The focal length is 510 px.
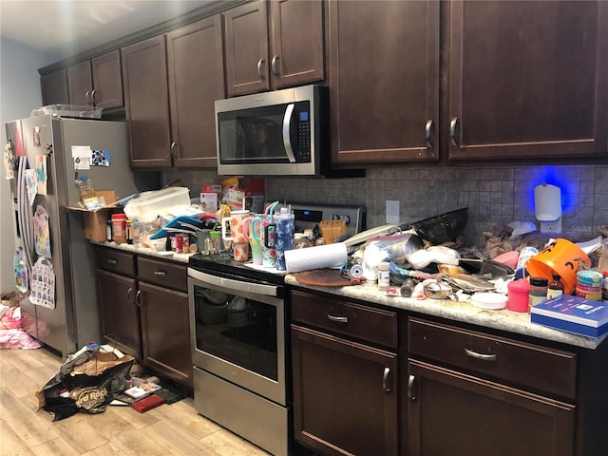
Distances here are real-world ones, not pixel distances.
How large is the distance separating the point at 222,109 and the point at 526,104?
157cm

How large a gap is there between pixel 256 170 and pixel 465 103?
1.12m

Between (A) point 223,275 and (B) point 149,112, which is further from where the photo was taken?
(B) point 149,112

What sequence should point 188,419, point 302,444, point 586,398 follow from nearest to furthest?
point 586,398
point 302,444
point 188,419

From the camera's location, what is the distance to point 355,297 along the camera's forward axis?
6.13 ft

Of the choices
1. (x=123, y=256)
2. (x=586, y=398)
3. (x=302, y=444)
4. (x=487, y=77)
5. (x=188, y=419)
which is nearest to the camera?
(x=586, y=398)

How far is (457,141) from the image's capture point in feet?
6.19

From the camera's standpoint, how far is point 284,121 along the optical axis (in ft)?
7.63

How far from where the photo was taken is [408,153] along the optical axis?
2.04 meters

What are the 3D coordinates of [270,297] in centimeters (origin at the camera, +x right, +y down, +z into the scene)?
(-14, 30, 217)

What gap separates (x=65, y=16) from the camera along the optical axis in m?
3.65

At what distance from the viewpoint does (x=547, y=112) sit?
5.46 ft

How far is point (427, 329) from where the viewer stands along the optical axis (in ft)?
5.54

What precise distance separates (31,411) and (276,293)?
5.56 feet

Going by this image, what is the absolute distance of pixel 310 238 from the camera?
8.30 ft

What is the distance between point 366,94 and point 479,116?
1.70 feet

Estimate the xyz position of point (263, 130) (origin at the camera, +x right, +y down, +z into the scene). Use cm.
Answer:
(-20, -48, 251)

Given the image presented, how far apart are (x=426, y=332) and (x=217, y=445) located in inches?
50.6

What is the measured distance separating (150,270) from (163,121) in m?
0.97

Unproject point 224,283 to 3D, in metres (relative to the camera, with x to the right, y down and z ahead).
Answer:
(-0.37, 0.26, 2.34)

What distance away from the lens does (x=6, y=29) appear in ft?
13.2

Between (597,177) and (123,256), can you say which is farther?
(123,256)

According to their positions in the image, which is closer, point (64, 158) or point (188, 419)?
point (188, 419)
